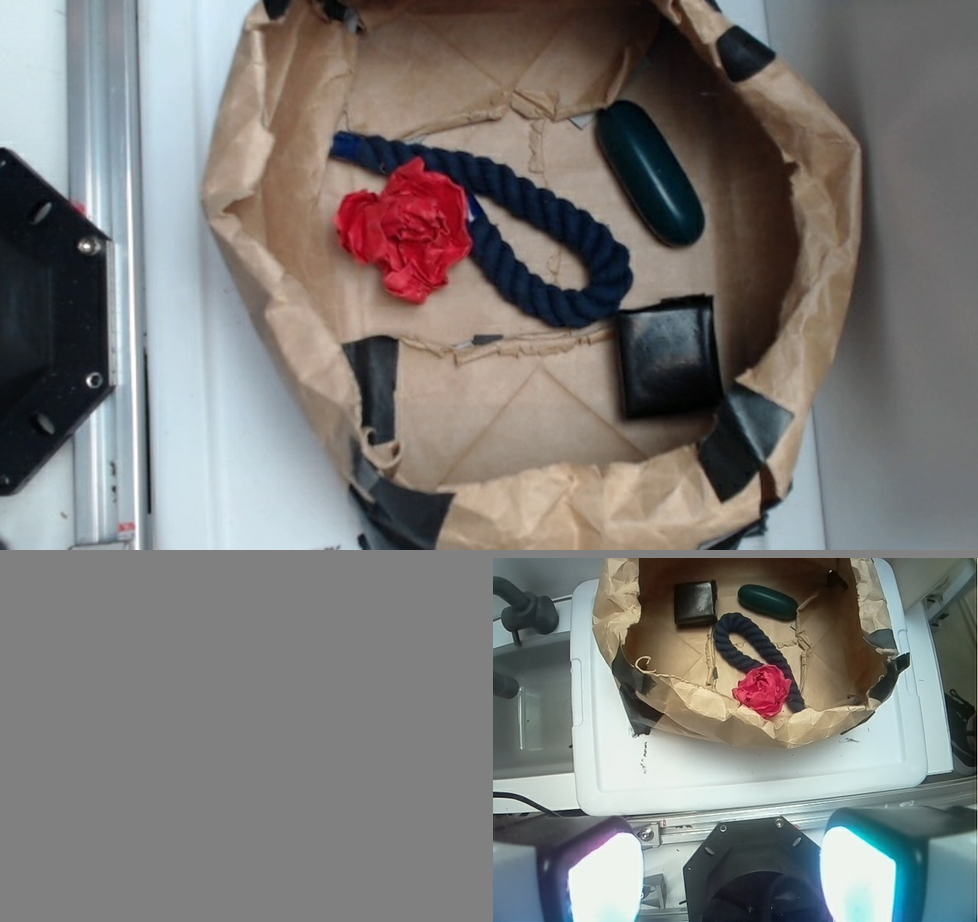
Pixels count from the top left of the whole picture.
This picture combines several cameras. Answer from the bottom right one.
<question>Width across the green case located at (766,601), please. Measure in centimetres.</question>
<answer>2.9 cm</answer>
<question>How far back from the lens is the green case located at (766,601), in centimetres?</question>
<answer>27.4 cm</answer>
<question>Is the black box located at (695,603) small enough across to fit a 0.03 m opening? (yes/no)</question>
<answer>No</answer>
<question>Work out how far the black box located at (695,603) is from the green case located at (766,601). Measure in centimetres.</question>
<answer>8.0 cm</answer>
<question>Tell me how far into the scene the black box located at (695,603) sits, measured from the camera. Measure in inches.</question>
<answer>10.6 in</answer>
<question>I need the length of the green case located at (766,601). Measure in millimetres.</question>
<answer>70 mm</answer>
